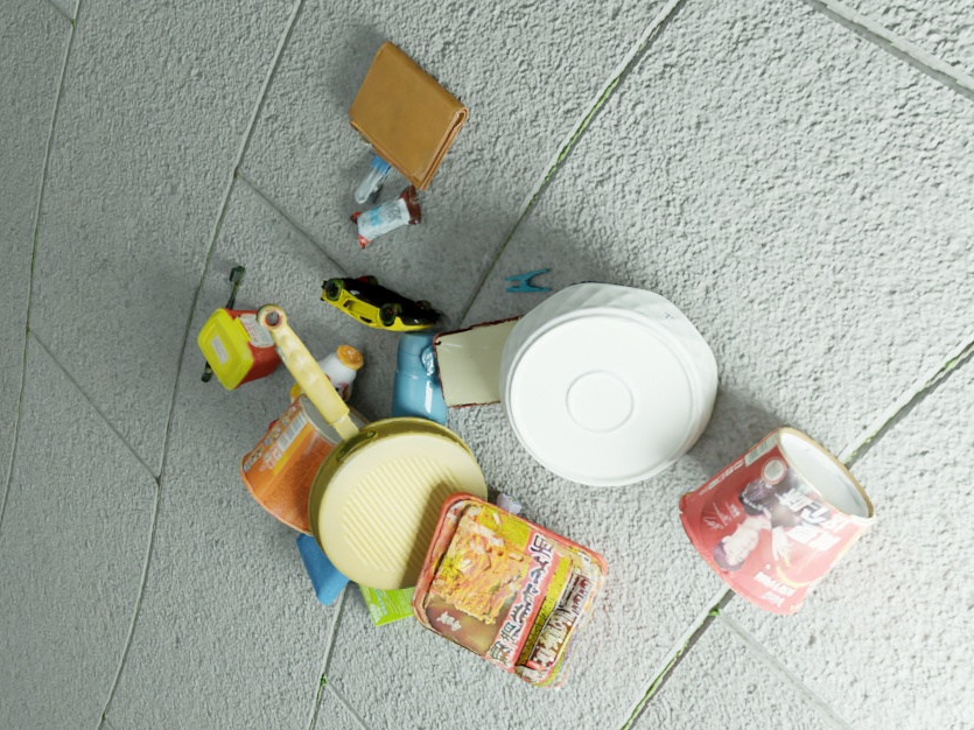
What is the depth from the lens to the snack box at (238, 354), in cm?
136.6
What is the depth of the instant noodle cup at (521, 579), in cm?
113.0
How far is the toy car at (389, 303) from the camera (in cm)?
120.8
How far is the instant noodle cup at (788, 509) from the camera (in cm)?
91.4
